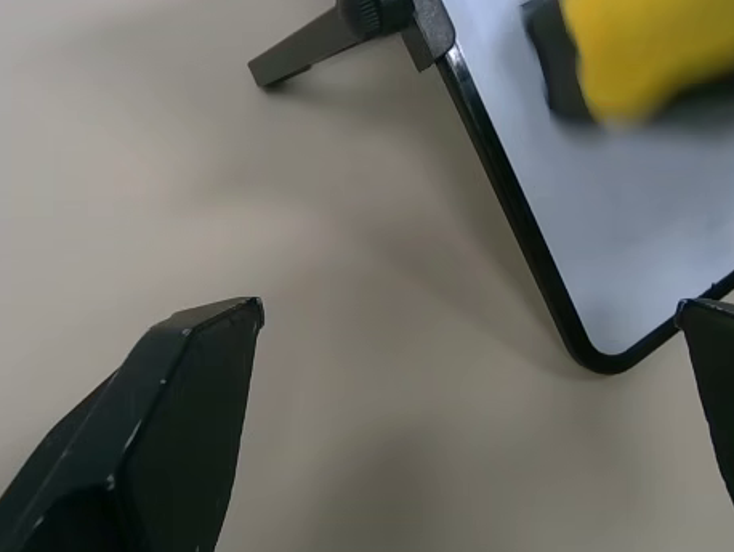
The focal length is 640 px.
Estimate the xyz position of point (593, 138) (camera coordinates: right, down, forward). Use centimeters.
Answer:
(5.2, -3.1, 14.1)

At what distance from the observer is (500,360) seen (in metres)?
0.153

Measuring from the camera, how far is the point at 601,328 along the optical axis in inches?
5.80

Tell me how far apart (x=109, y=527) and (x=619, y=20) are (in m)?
0.121

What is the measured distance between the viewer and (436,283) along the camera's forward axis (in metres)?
0.157

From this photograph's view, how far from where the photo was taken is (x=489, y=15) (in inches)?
5.16

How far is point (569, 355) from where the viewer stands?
6.07 inches

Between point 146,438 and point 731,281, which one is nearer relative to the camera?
point 146,438

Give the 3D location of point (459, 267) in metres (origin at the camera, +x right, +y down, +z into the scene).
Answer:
(0.023, -0.002, 0.159)

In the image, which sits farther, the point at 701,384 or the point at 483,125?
the point at 483,125

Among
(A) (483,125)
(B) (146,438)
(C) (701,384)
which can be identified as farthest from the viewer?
(A) (483,125)

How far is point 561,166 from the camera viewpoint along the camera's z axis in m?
0.139

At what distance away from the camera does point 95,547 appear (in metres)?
0.062

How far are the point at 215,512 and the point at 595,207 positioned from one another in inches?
4.12

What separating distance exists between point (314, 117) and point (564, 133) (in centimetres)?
6.4

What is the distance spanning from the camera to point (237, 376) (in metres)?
0.093

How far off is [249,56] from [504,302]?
92 millimetres

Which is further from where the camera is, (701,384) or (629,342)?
(629,342)

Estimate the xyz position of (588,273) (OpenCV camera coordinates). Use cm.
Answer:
(5.2, -0.1, 14.4)

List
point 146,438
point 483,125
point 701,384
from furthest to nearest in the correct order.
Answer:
point 483,125 > point 701,384 > point 146,438

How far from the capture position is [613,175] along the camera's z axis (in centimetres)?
14.3

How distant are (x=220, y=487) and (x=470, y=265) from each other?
9.3cm
